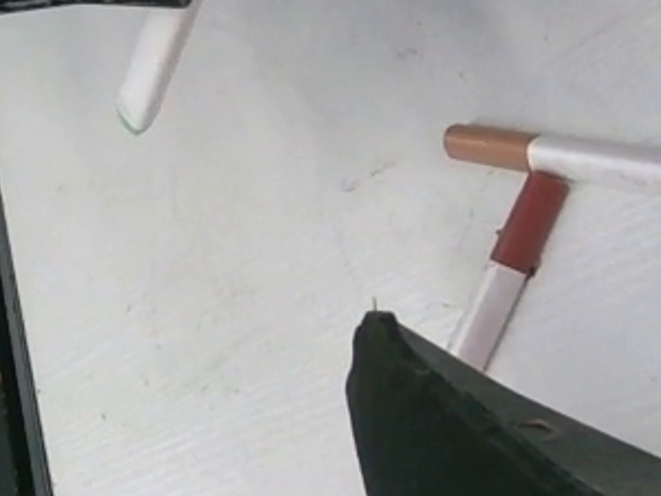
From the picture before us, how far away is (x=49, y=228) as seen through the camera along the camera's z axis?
455mm

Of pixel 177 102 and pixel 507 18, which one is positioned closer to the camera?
pixel 507 18

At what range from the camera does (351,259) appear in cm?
35.8

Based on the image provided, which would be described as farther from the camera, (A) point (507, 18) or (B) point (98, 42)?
(B) point (98, 42)

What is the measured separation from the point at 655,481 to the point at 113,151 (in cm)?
37.7

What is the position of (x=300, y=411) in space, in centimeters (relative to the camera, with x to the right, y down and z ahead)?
(-1.3, 6.0, 35.8)

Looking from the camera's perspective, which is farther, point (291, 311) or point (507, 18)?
point (291, 311)

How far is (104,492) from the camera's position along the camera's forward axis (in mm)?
404

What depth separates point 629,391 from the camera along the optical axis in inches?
11.81

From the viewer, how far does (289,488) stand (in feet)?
1.165

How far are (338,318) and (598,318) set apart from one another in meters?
0.090

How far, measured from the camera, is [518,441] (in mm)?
98

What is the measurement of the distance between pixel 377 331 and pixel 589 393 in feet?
0.600

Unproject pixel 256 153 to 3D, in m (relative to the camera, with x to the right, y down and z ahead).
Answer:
(-0.031, -0.039, 0.390)

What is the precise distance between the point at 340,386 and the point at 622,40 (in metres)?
0.146

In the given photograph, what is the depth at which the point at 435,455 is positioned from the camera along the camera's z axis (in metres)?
0.115

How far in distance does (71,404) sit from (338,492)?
0.474ft

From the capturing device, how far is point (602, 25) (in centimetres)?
32.3

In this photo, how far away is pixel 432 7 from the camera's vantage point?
1.173 feet

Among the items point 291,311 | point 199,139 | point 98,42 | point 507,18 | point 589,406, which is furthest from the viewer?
point 98,42

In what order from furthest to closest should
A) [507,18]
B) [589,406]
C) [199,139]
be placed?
1. [199,139]
2. [507,18]
3. [589,406]

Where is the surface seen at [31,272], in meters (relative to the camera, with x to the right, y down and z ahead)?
(-0.149, 0.012, 0.456)

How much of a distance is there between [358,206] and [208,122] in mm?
86
